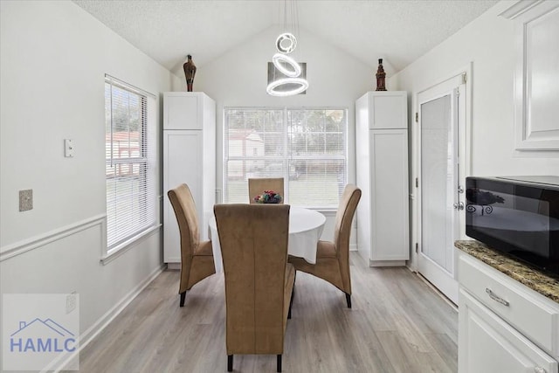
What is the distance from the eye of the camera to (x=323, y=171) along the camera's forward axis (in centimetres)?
467

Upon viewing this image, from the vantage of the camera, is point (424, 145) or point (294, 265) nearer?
point (294, 265)

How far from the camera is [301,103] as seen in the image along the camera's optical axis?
15.0 ft

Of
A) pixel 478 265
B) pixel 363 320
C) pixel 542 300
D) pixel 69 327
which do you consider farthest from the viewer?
pixel 363 320

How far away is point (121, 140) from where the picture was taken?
10.2 feet

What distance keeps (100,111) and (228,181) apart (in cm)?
217

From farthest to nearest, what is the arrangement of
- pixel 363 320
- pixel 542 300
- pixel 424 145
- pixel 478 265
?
pixel 424 145, pixel 363 320, pixel 478 265, pixel 542 300

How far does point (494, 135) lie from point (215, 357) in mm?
2470

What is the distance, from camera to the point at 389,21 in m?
3.32

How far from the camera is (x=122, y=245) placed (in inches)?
117

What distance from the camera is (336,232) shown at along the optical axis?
295 cm

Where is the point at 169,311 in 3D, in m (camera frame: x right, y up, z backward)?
(-0.94, -1.07, -2.90)

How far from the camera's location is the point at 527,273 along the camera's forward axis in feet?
4.10

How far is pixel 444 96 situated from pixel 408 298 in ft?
6.27

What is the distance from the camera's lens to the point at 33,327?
1.91 meters

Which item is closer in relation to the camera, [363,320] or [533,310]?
[533,310]

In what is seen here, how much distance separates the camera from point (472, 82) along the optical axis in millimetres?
2680

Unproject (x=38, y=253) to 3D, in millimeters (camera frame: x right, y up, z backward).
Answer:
(-1371, -383, -1921)

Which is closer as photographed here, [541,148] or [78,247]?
[541,148]

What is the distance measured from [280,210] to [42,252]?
1.40m

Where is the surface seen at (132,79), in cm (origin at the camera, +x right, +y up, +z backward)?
(-141, 103, -324)

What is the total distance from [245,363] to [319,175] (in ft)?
9.58

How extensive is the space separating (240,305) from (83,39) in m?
2.15
